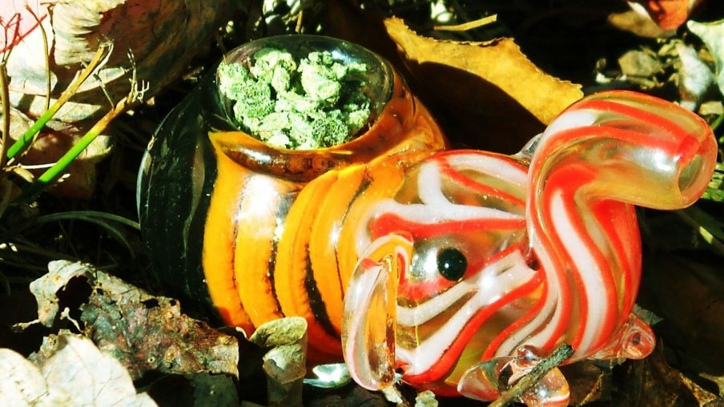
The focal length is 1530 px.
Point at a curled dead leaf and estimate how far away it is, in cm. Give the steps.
Pixel: (483, 86)
Edges: (388, 32), (553, 118)
Size in the image = √((553 - 388)² + (118 - 32)²) = 186 px
True size ≈ 3.7 cm
Distance from the camera = focal length × true size / size in the image = 1530 × 3.7 / 186 = 30.4 cm
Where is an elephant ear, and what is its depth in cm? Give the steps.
Pixel: (375, 311)
Edges: (363, 387), (386, 235)
Size in the image = √((386 - 363)² + (387 - 235)²) = 154 px
True size ≈ 2.6 cm
Distance from the camera = focal length × true size / size in the image = 1530 × 2.6 / 154 = 25.8 cm
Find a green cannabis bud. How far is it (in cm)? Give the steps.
Pixel: (296, 98)
Edges: (219, 86), (368, 108)
Size in the image = √((368 - 219)² + (108 - 86)²) = 151 px
True size ≈ 2.7 cm
Distance from the camera = focal length × true size / size in the image = 1530 × 2.7 / 151 = 27.4 cm
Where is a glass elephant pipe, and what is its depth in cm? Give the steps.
Pixel: (422, 232)
Edges: (143, 216), (688, 203)
Size in the image = √((688 - 143)² + (216 - 203)²) = 545 px
True size ≈ 9.4 cm
Distance from the camera = focal length × true size / size in the image = 1530 × 9.4 / 545 = 26.4 cm
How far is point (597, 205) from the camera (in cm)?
25.1
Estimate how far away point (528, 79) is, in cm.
30.1
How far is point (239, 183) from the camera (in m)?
0.272
